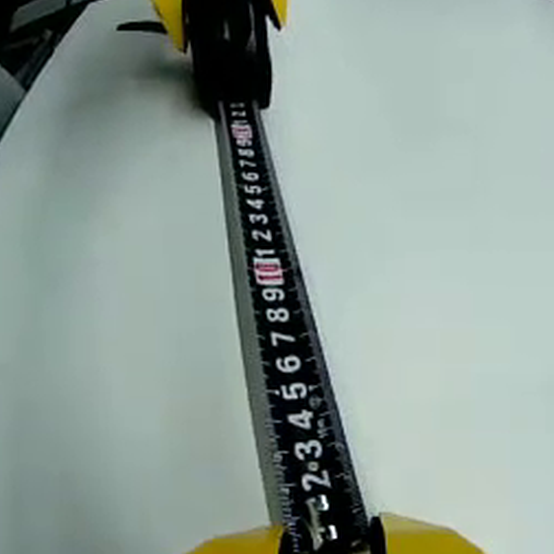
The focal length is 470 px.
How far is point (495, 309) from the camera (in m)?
0.17
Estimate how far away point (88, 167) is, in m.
0.24
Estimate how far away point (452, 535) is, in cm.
9.3
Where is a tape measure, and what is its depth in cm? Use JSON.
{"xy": [312, 485], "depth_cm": 12.4}
